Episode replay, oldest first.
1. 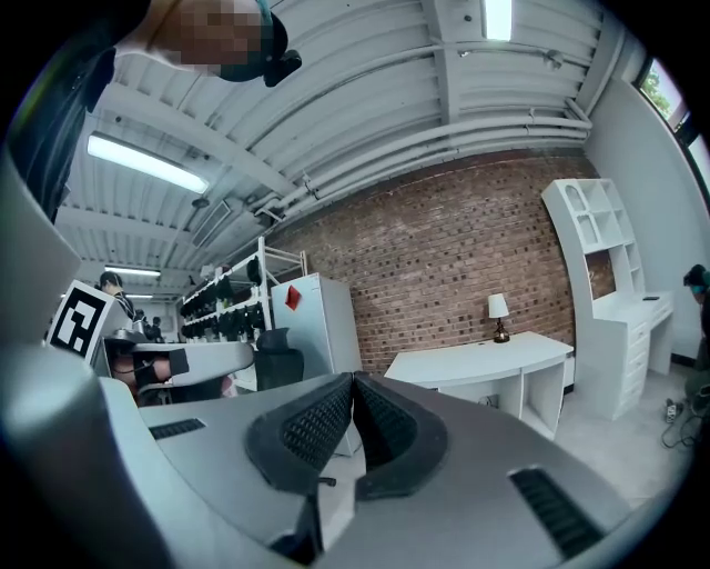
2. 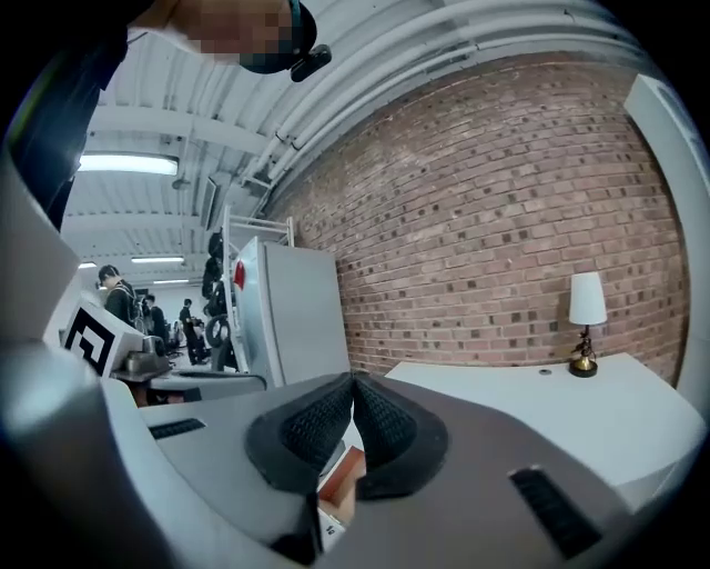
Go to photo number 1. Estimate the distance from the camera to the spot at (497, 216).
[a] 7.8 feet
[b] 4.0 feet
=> [b] 4.0 feet
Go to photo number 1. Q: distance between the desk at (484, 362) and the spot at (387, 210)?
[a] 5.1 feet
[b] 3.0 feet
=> [a] 5.1 feet
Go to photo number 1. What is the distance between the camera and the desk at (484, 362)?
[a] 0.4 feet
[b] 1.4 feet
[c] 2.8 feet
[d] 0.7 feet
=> [c] 2.8 feet
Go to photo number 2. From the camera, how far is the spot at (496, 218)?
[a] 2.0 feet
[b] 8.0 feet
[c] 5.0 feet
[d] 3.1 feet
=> [a] 2.0 feet
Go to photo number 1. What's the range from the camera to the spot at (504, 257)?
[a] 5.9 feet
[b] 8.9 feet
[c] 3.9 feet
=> [c] 3.9 feet
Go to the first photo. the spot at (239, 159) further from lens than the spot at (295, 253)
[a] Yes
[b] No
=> [b] No
